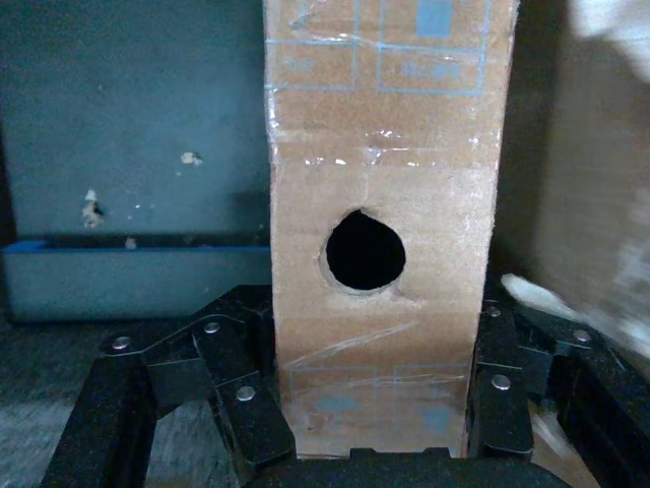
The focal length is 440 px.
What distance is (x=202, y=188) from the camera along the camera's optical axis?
252mm

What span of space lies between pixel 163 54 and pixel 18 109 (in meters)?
0.080

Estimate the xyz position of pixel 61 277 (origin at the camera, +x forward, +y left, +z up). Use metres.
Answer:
(0.237, 0.137, -0.017)

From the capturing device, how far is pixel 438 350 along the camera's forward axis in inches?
4.26

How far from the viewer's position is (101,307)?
0.243m

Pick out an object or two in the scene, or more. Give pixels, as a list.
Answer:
- box (380,183)

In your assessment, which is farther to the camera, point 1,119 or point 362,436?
point 1,119

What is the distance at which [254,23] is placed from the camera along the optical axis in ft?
0.763

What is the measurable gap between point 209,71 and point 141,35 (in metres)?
0.037

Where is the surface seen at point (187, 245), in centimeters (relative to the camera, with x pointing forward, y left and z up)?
(26.0, 7.9, -0.1)

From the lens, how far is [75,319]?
24.2cm

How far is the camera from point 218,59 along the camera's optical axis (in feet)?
0.774

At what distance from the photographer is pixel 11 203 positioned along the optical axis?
250 mm

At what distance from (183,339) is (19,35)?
208 mm

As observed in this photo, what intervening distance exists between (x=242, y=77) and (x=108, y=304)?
0.141 m

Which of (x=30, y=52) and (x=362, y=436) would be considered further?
(x=30, y=52)

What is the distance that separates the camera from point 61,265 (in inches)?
9.28
